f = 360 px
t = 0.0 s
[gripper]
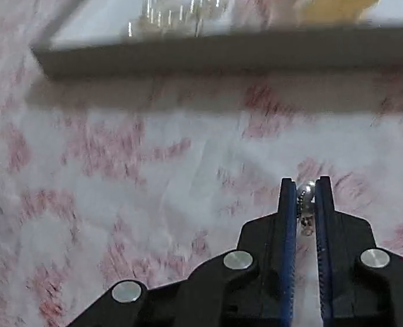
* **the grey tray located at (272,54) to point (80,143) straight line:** 13.3 cm
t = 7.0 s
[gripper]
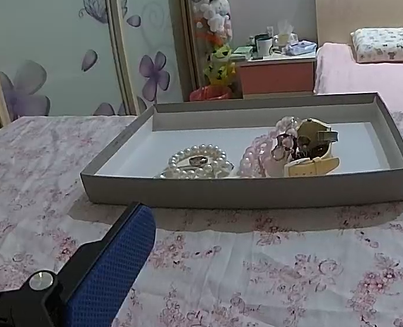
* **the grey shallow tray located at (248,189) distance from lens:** 31.0 cm
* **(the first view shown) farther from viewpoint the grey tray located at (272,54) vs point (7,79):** Point (7,79)
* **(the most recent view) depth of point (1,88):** 99.4 cm
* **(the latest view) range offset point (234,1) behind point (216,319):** 194.9 cm
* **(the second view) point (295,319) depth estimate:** 20.9 cm
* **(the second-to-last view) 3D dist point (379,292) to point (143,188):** 13.7 cm
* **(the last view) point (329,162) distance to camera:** 33.4 cm
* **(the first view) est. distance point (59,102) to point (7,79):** 11.7 cm
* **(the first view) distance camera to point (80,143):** 22.6 cm
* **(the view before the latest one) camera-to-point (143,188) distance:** 18.8 cm
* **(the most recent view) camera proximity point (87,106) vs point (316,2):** Point (87,106)
